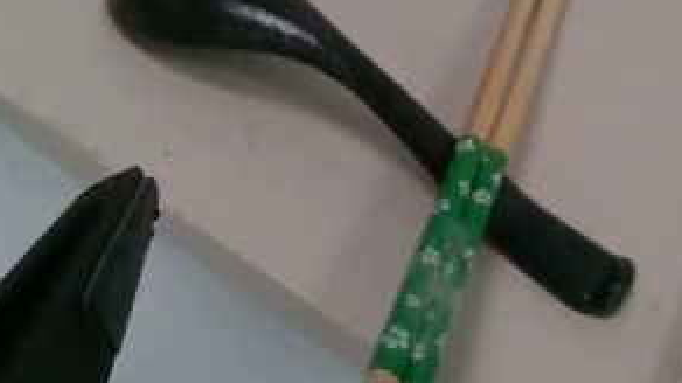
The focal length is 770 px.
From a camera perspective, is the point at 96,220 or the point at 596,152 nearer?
the point at 96,220

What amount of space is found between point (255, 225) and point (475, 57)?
0.092 meters

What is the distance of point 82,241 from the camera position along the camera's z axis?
10.3cm

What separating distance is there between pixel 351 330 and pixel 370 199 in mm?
36

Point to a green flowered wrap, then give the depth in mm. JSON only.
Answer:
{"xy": [479, 185], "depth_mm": 186}

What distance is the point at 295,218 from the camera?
19.5 centimetres

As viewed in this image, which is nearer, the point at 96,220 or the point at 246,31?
the point at 96,220

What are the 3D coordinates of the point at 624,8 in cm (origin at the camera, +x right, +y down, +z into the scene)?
(10.1, -6.5, 26.4)

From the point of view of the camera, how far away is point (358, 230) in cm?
19.4

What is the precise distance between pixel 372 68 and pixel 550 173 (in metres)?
0.061

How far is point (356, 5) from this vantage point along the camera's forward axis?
244mm

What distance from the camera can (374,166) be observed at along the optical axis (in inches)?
8.04

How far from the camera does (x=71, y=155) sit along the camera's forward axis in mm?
208

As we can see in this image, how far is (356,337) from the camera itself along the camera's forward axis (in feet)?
0.593

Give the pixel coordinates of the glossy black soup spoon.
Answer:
[351, 92]

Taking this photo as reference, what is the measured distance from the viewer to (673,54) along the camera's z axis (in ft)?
0.830

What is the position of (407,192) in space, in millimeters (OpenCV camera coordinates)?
(18, 1, 200)

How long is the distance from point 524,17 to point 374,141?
7.2 cm

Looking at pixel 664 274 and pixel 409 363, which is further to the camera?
pixel 664 274
